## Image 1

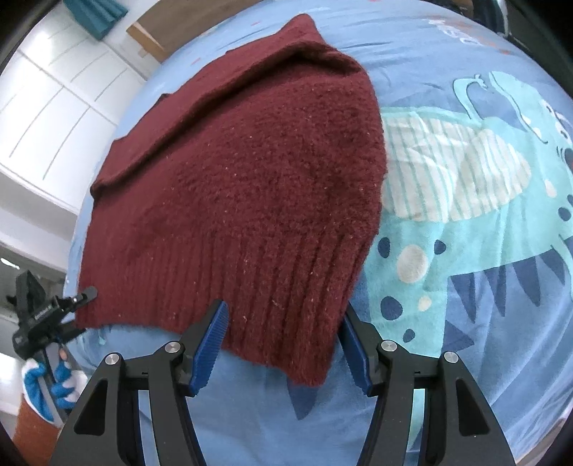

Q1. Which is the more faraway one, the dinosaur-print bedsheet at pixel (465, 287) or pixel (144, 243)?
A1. Pixel (144, 243)

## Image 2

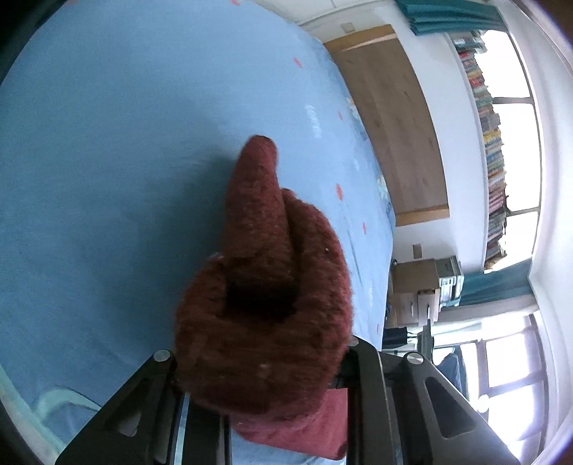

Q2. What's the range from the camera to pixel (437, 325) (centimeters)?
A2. Approx. 179.7 cm

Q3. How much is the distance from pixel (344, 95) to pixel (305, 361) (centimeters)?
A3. Approx. 120.4 cm

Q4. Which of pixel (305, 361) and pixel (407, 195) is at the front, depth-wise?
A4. Pixel (305, 361)

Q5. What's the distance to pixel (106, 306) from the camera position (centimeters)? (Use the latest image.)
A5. Approx. 9.2 cm

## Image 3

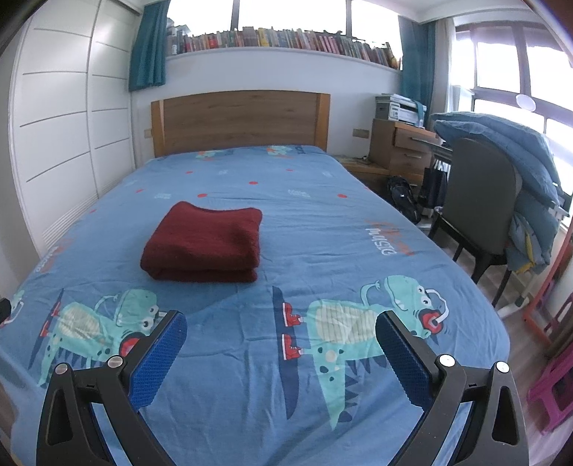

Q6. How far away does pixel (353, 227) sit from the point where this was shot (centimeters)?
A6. Approx. 65.9 cm

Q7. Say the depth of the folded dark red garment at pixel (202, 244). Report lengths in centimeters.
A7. Approx. 43.0 cm

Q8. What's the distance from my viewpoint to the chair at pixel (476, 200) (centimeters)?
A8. Approx. 77.0 cm

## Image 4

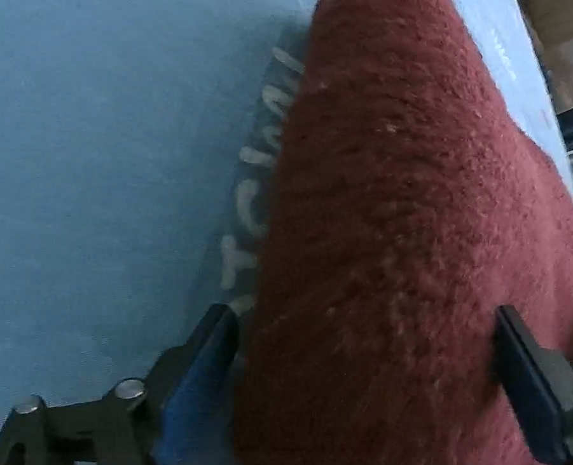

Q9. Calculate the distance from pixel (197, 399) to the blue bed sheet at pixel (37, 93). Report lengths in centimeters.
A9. Approx. 10.4 cm

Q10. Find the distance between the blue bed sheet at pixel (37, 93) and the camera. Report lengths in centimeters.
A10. Approx. 10.6 cm

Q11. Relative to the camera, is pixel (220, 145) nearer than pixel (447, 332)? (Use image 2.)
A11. Yes

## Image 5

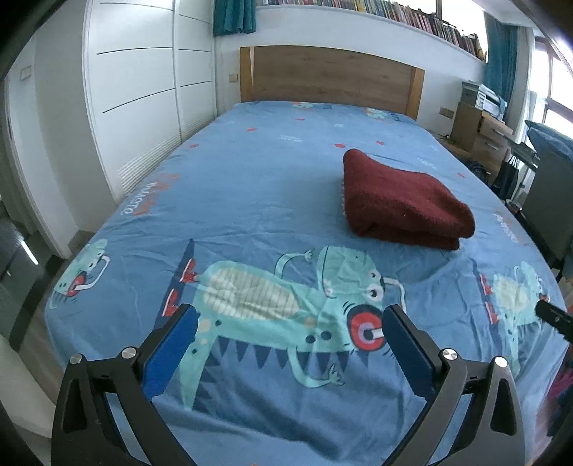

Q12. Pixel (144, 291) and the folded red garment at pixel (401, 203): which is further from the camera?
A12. The folded red garment at pixel (401, 203)

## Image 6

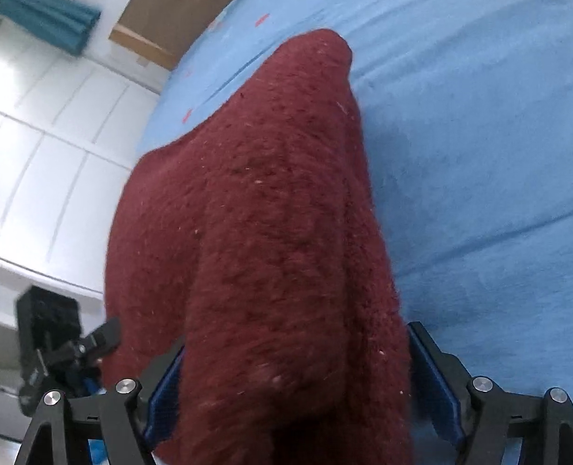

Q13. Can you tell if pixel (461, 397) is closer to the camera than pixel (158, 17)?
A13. Yes

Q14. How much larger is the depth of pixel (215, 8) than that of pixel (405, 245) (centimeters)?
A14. Approx. 106.8 cm

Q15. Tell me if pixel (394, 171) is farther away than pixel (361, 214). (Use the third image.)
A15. Yes

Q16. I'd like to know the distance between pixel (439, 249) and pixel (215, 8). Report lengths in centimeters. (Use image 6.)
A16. Approx. 168.9 cm

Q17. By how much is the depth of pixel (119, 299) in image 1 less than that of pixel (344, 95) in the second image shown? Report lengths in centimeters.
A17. 74.5 cm

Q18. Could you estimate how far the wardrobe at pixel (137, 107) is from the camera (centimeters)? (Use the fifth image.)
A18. Approx. 76.8 cm

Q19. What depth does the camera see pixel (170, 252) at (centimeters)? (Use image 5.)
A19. Approx. 30.8 cm

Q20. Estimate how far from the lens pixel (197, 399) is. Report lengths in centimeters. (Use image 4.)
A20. Approx. 9.2 cm

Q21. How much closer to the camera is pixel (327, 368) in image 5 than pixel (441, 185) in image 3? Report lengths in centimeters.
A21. 138.6 cm

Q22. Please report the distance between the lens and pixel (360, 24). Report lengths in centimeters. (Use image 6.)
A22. Approx. 21.6 cm

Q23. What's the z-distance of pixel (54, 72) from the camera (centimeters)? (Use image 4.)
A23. Approx. 11.0 cm

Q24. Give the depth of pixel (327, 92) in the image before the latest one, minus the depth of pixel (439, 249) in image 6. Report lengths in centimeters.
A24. 142.7 cm

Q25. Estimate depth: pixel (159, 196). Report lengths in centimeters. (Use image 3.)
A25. Approx. 83.7 cm

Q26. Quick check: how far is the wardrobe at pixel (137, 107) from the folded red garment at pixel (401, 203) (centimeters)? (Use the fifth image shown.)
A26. Approx. 120.7 cm

